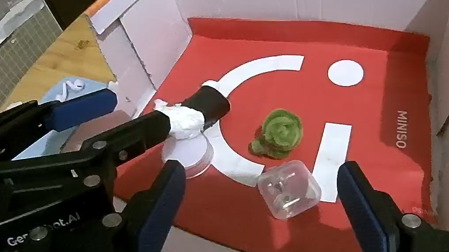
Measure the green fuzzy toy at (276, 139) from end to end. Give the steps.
Real size ≈ 3.5 cm
Edges: (267, 155), (292, 113)
Apparent size = √((292 - 267)² + (155 - 113)²) = 49 px
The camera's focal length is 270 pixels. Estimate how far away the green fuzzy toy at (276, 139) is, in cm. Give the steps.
Depth = focal length × real size / apparent size = 270 × 3.5 / 49 = 19.3 cm
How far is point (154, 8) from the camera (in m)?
0.256
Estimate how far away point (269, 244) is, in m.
0.150
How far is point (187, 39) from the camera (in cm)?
31.3
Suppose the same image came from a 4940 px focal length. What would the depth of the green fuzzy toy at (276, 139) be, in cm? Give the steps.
Depth = focal length × real size / apparent size = 4940 × 3.5 / 49 = 352.9 cm
